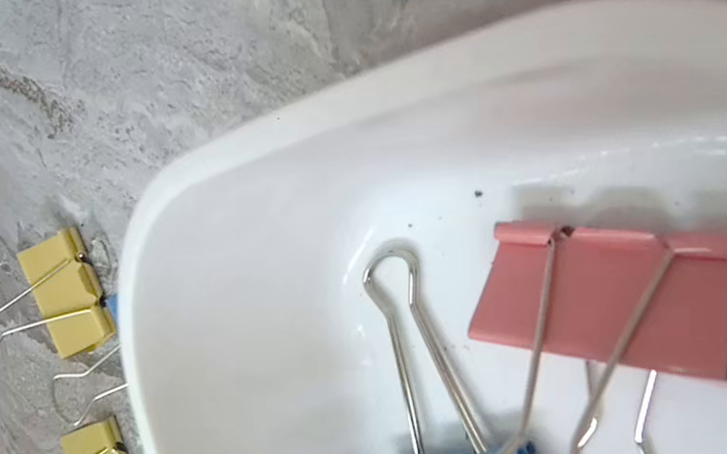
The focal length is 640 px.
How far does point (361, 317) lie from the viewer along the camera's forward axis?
0.591 feet

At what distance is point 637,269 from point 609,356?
0.017 m

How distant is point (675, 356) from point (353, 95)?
0.068 metres

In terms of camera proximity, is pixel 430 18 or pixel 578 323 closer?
pixel 578 323

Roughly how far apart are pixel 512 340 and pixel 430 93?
0.064m

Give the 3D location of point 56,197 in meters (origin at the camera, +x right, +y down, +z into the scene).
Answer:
(-0.142, -0.011, 0.313)

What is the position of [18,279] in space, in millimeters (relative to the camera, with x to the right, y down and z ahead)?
(-190, 29, 369)

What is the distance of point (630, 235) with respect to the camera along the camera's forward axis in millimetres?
120

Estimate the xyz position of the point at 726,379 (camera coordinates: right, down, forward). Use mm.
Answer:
(60, 24, 98)

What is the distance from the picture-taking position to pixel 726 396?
0.118m

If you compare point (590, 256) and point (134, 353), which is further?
point (134, 353)

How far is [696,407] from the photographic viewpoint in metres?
0.123

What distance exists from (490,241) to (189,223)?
6.8 cm

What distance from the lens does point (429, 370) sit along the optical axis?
17.2 centimetres

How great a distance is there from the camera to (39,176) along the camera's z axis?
322 millimetres

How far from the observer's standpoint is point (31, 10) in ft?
0.948

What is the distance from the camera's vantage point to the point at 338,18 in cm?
17.3

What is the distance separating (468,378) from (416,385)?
0.019m

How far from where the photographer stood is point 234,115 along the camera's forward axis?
8.34 inches

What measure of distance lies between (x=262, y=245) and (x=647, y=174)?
87 mm
